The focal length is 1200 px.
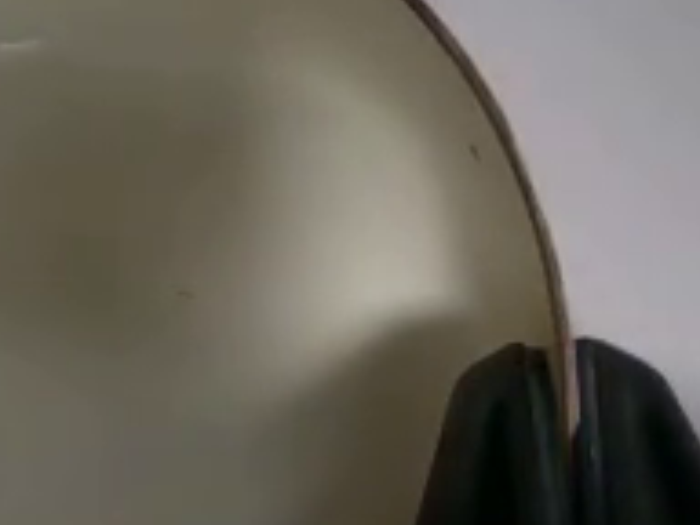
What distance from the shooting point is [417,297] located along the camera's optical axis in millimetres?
158

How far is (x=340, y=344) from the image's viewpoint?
164mm

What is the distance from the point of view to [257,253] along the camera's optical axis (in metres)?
0.17

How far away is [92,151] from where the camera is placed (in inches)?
7.00

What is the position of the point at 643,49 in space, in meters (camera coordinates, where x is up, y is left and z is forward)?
(0.030, -0.043, 0.173)

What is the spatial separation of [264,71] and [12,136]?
0.04m

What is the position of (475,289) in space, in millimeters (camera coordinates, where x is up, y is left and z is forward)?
(-4, -16, 151)

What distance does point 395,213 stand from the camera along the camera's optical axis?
16.1 cm

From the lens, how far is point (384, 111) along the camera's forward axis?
0.16m

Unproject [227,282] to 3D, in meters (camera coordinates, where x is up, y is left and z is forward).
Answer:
(-0.003, 0.017, 0.171)

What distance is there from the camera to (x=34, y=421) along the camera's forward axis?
0.570ft

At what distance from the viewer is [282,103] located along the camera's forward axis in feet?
0.55

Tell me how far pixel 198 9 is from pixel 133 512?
70mm

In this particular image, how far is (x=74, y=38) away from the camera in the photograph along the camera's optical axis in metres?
0.18
